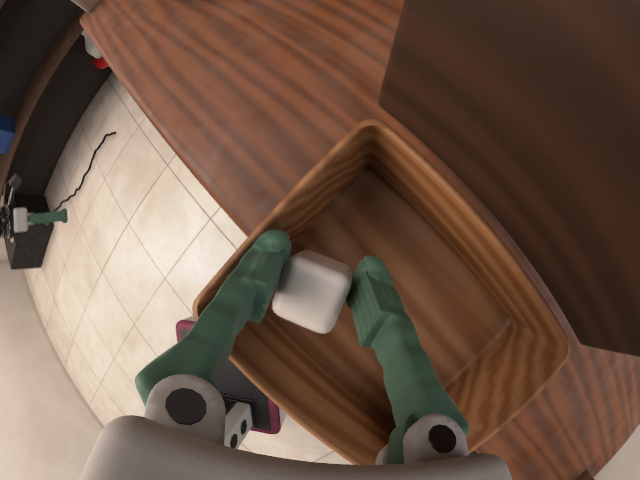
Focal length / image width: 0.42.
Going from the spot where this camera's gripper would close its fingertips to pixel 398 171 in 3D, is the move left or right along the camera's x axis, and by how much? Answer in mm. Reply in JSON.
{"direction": "right", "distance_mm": 46}

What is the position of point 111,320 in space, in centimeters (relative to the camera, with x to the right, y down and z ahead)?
(-120.9, 46.7, 116.4)

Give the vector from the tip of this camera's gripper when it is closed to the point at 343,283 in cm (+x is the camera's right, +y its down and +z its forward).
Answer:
(1.1, 0.5, -1.6)

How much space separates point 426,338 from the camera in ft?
0.597

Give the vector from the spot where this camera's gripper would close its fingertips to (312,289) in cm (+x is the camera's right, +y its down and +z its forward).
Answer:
(-0.3, 0.8, -1.5)

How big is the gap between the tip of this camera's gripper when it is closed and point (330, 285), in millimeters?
18

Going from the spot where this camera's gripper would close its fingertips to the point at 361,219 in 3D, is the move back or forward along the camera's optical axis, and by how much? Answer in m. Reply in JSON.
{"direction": "forward", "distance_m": 0.055}

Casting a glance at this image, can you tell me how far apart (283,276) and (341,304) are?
0.030 meters

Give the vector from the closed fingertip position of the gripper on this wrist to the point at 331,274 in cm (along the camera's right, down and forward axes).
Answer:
(0.5, 0.1, -1.5)

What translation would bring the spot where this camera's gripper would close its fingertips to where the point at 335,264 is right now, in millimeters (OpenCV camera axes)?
(8, -3, -1)

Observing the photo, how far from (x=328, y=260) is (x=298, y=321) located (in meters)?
0.035

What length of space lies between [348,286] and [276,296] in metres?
0.035

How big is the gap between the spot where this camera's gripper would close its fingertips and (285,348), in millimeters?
74

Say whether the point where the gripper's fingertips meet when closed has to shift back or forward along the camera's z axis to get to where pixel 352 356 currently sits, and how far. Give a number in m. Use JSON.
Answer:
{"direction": "forward", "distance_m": 0.055}

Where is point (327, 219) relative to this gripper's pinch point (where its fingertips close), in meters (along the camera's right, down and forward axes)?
(0.006, -0.030, 0.059)

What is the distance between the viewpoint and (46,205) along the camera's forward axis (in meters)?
1.277

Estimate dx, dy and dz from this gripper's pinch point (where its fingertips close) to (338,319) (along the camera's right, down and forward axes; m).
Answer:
(0.014, 0.044, 0.057)

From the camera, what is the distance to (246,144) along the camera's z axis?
20.8 centimetres

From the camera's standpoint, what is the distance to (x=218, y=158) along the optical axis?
0.212 meters

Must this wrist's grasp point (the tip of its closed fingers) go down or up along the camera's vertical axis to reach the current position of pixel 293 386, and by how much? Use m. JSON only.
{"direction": "down", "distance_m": 0.072}
